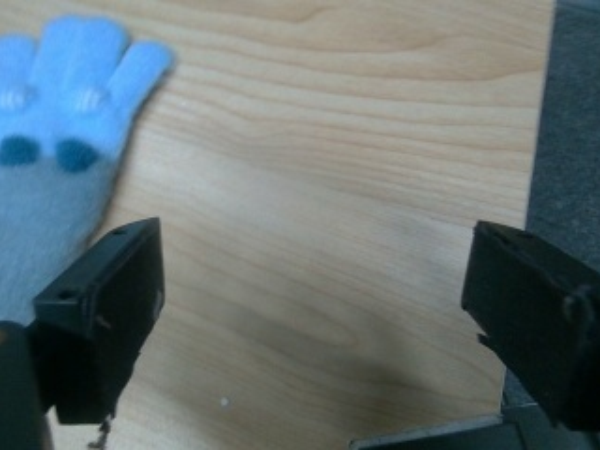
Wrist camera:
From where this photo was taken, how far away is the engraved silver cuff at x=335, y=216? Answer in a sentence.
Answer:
This image doesn't seem to have an engraved silver cuff in it.
I'm checking: the spot at x=351, y=233 further than 2.3 inches from the camera?
Answer:
Yes
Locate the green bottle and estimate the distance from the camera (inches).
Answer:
This image doesn't seem to have a green bottle in it.
distance from the spot at x=49, y=308 to the grey cuff at x=8, y=197? Tell me briefly.
Answer:
Approximately 3.6 inches.
Which is further into the scene, the spot at x=460, y=70 or the spot at x=555, y=150? Tell me briefly.
Answer:
The spot at x=555, y=150, by depth.
